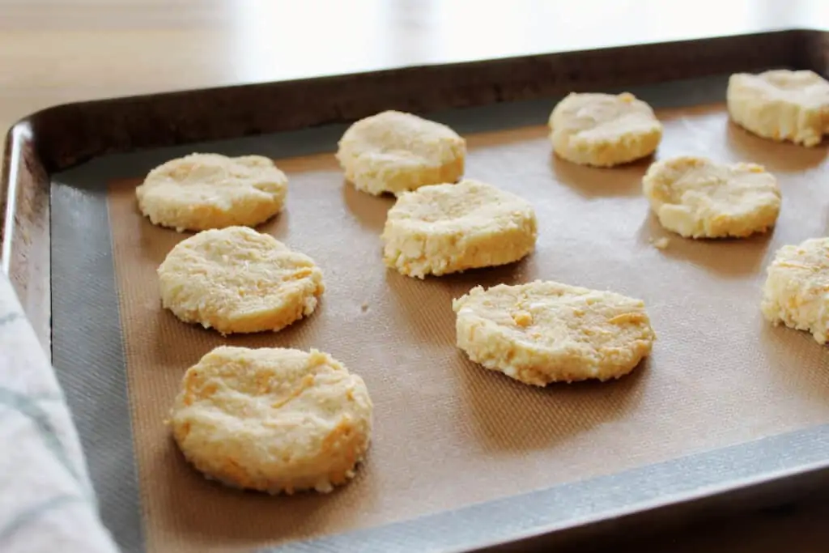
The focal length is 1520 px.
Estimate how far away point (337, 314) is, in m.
0.559
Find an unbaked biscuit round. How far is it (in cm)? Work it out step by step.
Pixel: (272, 419)
Endpoints: (172, 409), (370, 428)
Span in the image = sqrt((370 - 172)**2 + (428 - 409)**2) = 199 px
Real span ~ 6.3 cm
Distance from the camera = focal length * real span / span in the image = 1520 * 6.3 / 199 = 48.1 cm
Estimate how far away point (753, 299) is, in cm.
57.1
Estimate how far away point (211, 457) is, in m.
0.470
